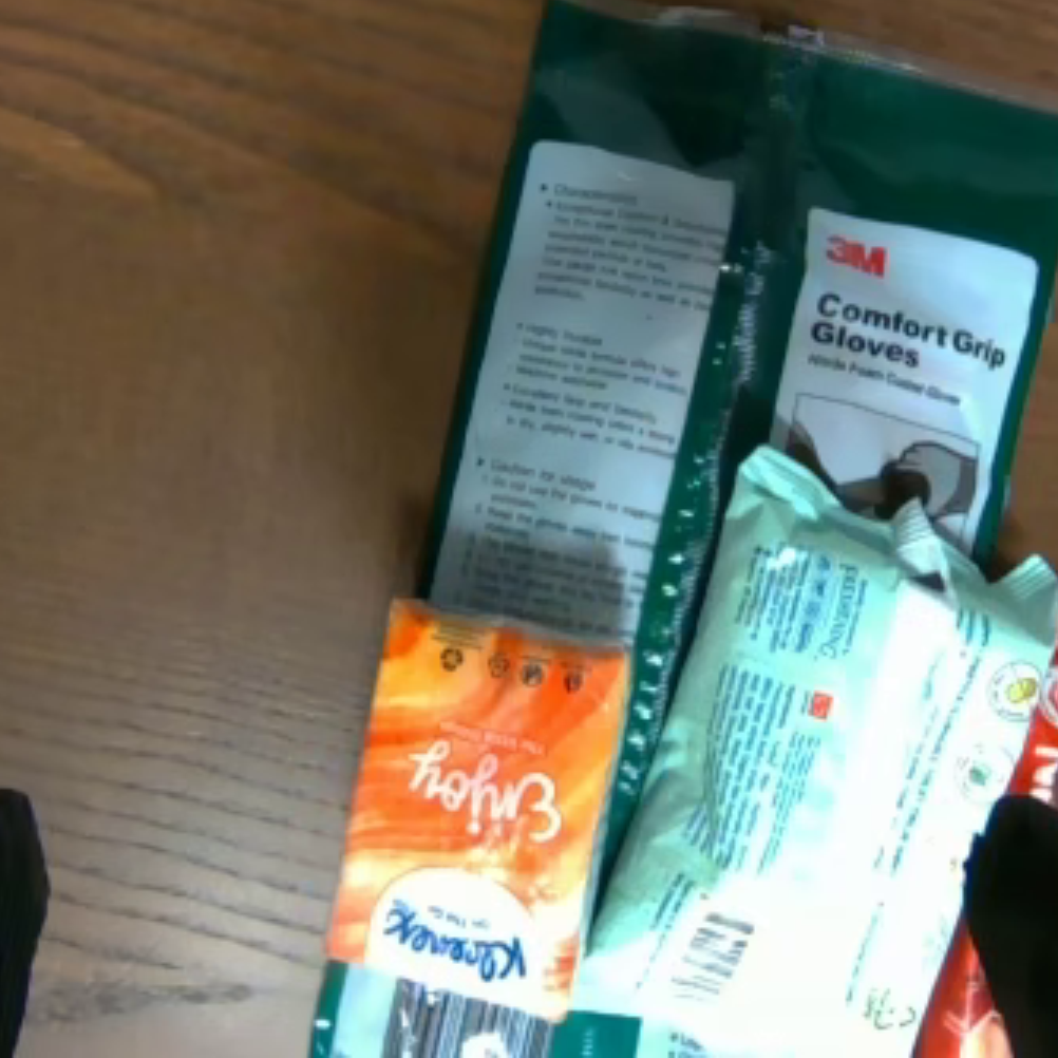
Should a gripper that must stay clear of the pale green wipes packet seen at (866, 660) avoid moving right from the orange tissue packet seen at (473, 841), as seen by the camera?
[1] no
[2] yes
[2]
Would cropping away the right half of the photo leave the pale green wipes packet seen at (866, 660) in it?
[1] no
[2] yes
[1]
